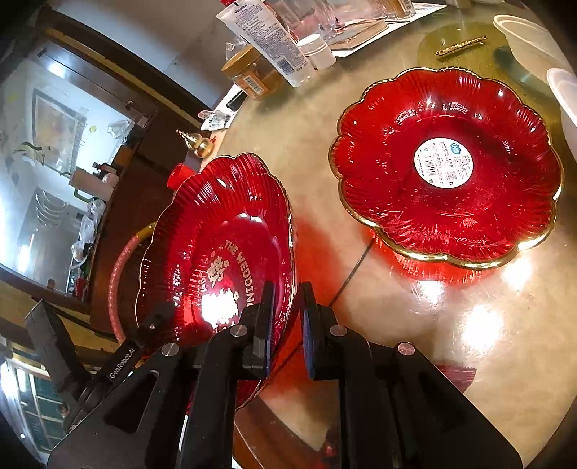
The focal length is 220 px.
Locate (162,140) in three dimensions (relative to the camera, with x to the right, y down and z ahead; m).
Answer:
(-0.717, -0.552, 1.063)

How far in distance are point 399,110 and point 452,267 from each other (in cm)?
11.9

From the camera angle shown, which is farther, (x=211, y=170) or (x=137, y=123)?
(x=137, y=123)

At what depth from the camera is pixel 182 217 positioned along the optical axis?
204 millimetres

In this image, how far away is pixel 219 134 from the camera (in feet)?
1.362

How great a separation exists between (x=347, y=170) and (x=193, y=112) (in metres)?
1.620

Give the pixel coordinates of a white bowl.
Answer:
[566, 105]

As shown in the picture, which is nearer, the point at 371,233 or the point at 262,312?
the point at 262,312

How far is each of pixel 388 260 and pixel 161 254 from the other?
0.208 metres

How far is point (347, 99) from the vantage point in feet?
0.756

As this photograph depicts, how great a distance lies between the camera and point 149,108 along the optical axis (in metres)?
1.027

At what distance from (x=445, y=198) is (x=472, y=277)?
5.6 centimetres

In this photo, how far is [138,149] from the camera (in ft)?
3.049

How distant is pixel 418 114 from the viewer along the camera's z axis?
128mm

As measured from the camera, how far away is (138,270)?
82.3 cm

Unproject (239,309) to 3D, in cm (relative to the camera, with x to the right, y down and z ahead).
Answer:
(-3.6, 5.7, 16.2)

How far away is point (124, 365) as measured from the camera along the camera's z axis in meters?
0.101

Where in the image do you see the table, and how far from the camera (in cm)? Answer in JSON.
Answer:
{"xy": [450, 325], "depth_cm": 10.5}

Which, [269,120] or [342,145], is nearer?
[342,145]
